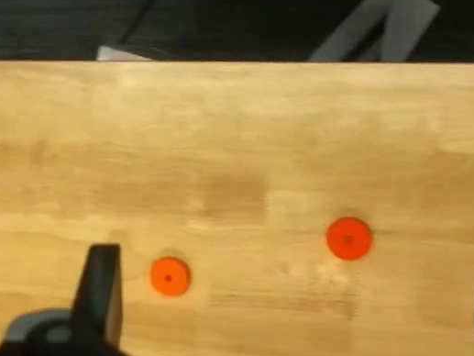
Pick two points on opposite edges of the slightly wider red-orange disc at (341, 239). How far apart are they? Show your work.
Actual size ≈ 3.9 cm
Edge pixels: (325, 239), (372, 239)
Size in the image = 372 - 325 = 47 px
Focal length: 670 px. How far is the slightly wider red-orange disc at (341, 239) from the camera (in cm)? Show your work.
Depth = focal length · actual size / size in the image = 670 · 3.9 / 47 = 55.6 cm
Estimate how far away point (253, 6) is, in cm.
128.8
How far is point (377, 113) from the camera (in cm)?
55.9
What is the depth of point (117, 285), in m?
0.140
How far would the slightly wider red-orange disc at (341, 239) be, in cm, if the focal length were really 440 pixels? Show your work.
Depth = focal length · actual size / size in the image = 440 · 3.9 / 47 = 36.5 cm
